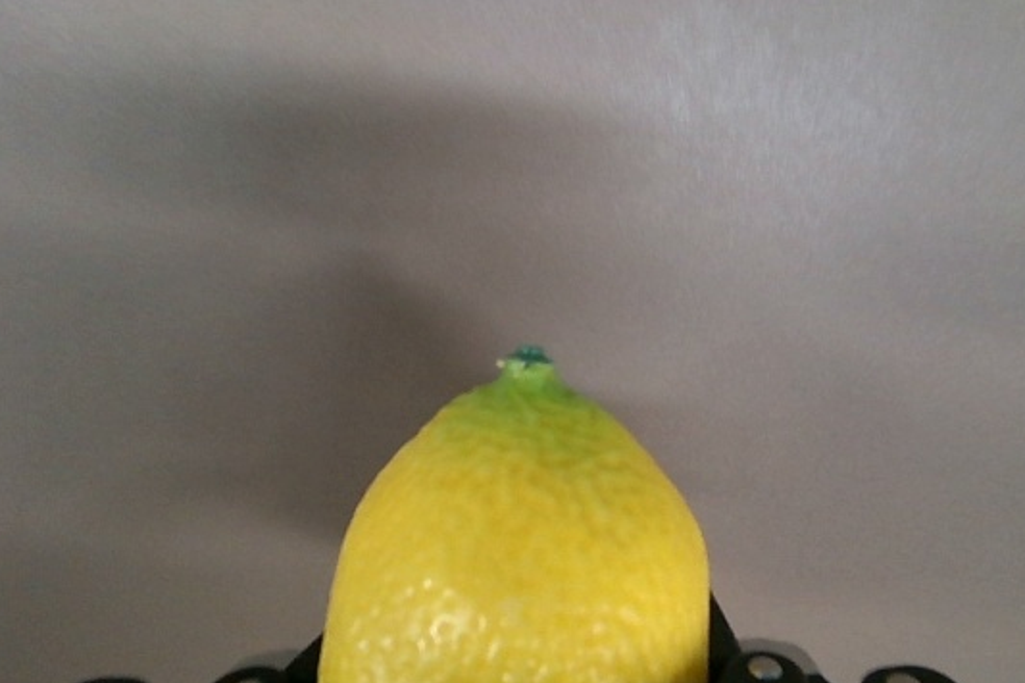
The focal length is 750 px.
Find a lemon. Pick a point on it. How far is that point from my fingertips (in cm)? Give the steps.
Where the fingertips would meet: pixel (540, 593), depth ≈ 16.4 cm
Lemon: pixel (518, 622), depth ≈ 8.9 cm
Ahead = object depth − fingertip depth = 8.9 − 16.4 = -7.5 cm
Right of the fingertips ≈ 0.2 cm
Down from the fingertips ≈ -2.4 cm
Straight-line distance = √(ahead² + right² + down²) = √((-7.5)² + 0.2² + (-2.4)²) = 7.9 cm
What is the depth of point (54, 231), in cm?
21.0
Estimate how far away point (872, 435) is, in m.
0.23
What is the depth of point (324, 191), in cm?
20.9
